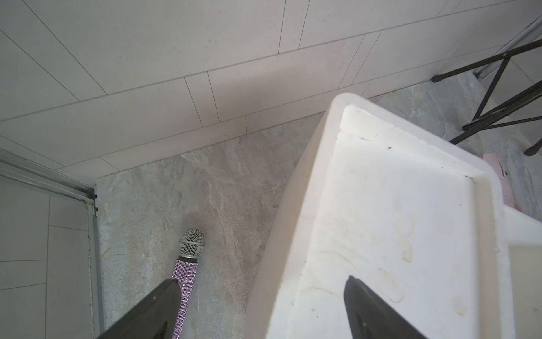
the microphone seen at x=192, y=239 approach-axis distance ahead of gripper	20 cm.
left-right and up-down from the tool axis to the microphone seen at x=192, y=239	Left 13 cm, down 16 cm.
